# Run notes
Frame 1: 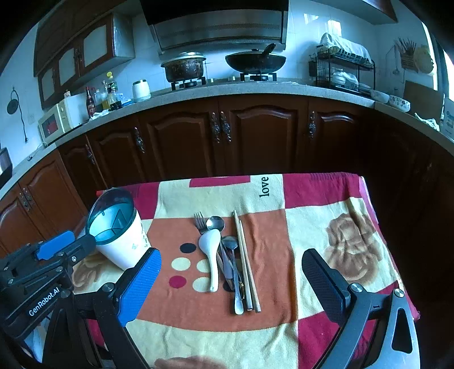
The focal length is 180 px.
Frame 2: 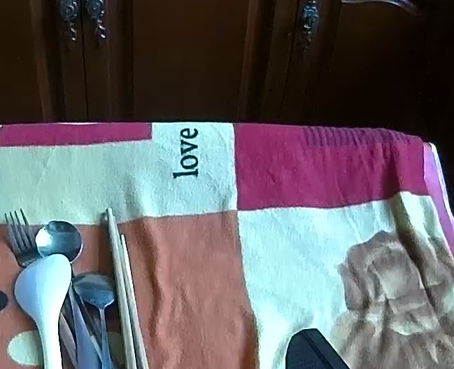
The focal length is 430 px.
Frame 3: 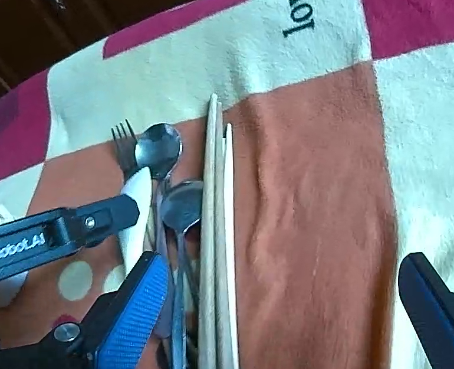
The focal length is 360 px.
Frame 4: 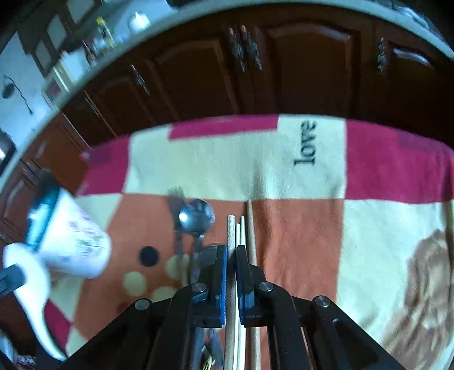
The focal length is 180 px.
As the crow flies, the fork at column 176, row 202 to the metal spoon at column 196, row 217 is 5.1 cm.
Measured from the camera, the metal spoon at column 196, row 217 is 20.1 cm away.
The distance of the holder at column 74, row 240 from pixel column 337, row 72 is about 70.6 cm.
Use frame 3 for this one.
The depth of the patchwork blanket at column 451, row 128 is 18.1 cm.
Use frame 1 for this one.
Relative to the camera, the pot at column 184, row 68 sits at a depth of 68.8 cm.
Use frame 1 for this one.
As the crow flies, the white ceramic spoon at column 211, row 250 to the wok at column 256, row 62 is 86.0 cm.
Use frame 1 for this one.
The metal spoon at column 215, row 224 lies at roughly 38.8 cm from the camera.
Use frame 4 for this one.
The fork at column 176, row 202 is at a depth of 23.8 cm.
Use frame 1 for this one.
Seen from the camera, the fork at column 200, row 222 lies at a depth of 41.2 cm.
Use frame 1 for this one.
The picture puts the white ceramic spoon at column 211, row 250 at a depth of 33.4 cm.
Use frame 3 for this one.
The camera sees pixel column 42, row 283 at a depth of 27.2 cm.
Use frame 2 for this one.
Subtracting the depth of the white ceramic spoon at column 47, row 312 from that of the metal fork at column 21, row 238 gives 6.4 cm.
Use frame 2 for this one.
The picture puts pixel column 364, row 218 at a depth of 44.1 cm.
